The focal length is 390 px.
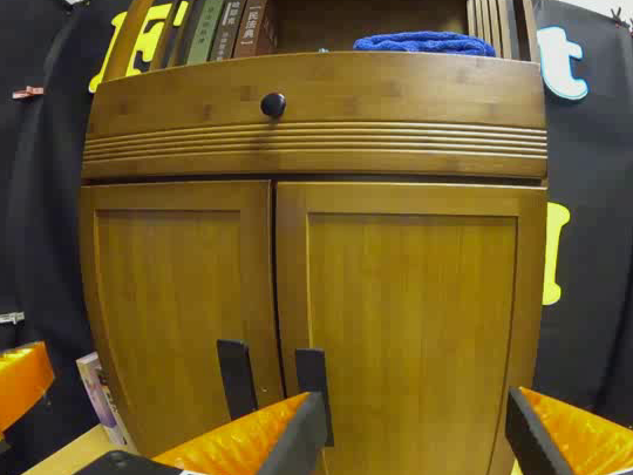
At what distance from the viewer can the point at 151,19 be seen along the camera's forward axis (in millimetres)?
912

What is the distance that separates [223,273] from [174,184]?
0.128 metres

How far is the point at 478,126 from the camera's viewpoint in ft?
1.108

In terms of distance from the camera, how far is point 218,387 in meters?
0.435

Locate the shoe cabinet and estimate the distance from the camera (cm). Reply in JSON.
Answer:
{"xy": [314, 135], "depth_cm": 37.1}

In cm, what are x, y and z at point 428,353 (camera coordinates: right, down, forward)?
(11.2, 14.1, 36.7)

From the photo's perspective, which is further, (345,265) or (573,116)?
(573,116)

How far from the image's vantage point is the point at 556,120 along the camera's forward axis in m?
0.869

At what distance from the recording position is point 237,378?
0.388 meters

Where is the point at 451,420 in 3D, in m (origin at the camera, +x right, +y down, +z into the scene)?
(0.144, 0.246, 0.372)

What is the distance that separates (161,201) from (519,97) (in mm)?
421

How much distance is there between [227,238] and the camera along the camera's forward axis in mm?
405

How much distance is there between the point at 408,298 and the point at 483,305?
0.079 metres

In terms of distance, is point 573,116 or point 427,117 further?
point 573,116

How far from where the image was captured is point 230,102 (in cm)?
38.9

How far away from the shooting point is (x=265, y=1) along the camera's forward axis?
1.996ft

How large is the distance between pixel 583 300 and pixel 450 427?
0.794 metres

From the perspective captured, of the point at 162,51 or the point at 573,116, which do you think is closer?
the point at 162,51
